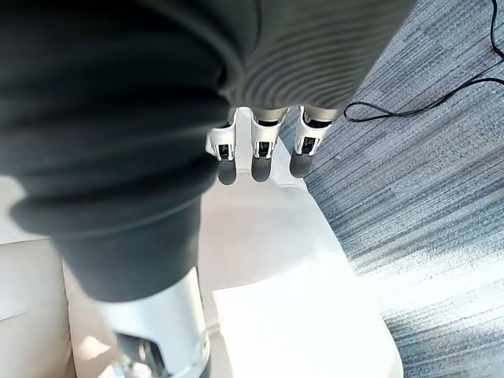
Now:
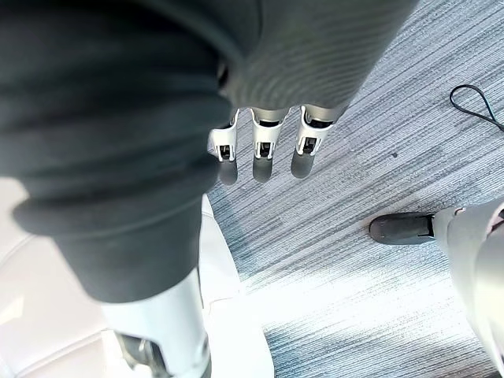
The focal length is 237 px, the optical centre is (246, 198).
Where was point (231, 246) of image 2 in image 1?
[329, 223]
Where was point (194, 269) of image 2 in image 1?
on the gripper
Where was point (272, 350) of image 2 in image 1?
[389, 343]
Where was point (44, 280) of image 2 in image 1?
hidden
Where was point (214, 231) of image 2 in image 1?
[309, 206]
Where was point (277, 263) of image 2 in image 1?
[390, 242]
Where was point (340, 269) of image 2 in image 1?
[484, 247]
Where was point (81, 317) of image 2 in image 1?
[210, 300]
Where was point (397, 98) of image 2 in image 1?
out of view
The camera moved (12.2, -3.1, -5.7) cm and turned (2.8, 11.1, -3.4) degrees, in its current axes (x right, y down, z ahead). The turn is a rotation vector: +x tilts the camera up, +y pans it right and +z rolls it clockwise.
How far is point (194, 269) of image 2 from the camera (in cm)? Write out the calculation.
In image 1: it moves with the camera, so can't triangulate
Depth ≈ 7.6 cm
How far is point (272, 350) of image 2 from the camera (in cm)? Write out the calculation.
In image 1: (389, 343)
Lens distortion: small
Corrected for the turn = (389, 343) rotated by (-2.8, -11.1, 3.4) degrees = (327, 352)
Parallax in x = 327 - 272 = 55 px
Pixels from centre = 327 - 246 = 81 px
Depth = (focal length × move right - pixels from centre × move ahead) / parallax = (237 × 12.2 - 81 × (-5.7)) / 55 = (2891.4 - (-461.7)) / 55 = 3353.1 / 55 = 61.0 cm
